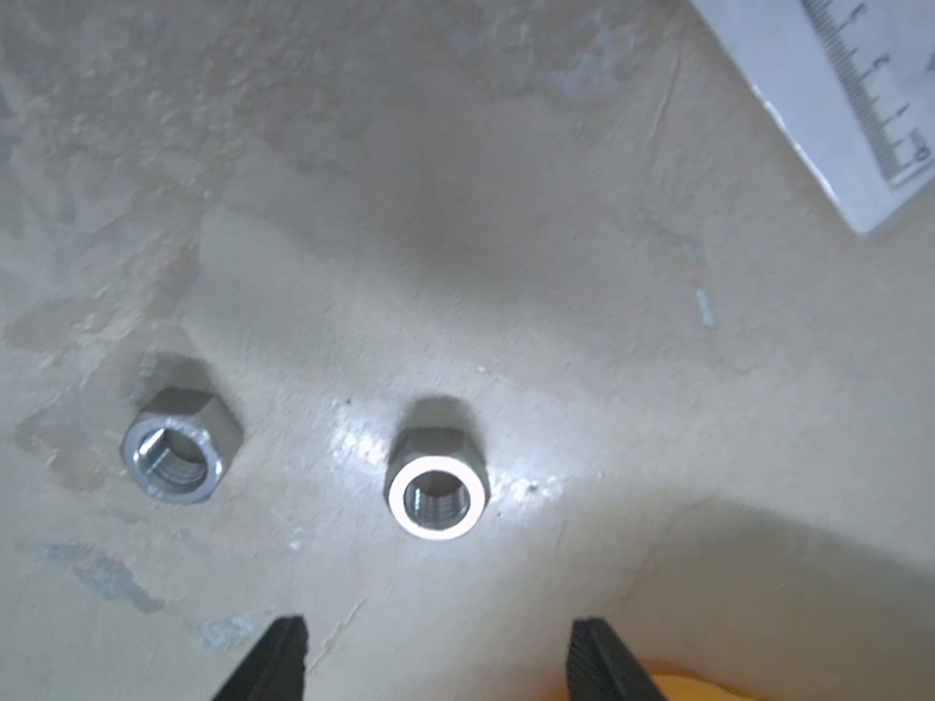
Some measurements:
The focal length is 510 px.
Q: What planar nudge makes the fingers point straight at the nut located at (182, 439)? [cm] No need to be exact. Reply in plain English.
A: Needs 7 centimeters to the left and 1 centimeter up to point at the nut located at (182, 439).
Q: In gripper-forward terms, how far away is the nut located at (182, 439) from the tips? [cm] No need to be exact. Answer in a sentence.
A: The nut located at (182, 439) is 4 centimeters ahead.
